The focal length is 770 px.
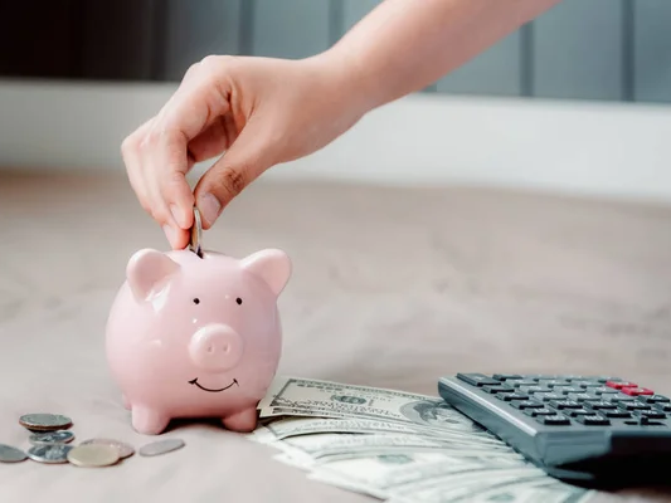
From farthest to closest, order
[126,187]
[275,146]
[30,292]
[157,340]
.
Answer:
1. [126,187]
2. [30,292]
3. [275,146]
4. [157,340]

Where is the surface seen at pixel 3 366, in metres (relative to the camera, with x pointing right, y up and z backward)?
(-0.27, -0.09, -0.62)

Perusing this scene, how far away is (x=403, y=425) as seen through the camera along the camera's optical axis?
1.63ft

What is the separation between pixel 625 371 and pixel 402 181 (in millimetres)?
722

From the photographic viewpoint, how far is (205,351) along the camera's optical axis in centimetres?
47

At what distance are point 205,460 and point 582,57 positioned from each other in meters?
1.20

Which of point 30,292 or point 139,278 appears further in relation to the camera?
point 30,292

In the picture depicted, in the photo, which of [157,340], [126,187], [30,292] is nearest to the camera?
[157,340]

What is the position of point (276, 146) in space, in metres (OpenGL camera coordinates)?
(-0.05, 0.09, -0.66)

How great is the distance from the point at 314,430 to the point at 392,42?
434 mm

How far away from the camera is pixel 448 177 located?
138cm

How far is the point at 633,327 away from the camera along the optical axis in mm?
868

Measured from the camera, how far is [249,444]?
456mm

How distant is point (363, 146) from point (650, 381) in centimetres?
81

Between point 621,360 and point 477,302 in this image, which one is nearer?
point 621,360

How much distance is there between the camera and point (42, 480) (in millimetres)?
385

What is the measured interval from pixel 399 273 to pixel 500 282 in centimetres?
13

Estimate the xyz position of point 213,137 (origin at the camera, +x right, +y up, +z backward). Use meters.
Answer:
(-0.11, 0.11, -0.72)

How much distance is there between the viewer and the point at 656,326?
0.87m

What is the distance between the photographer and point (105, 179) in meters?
1.29

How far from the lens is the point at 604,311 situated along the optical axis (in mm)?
917

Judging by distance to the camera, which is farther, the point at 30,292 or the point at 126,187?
the point at 126,187

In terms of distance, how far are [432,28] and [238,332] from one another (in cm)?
42
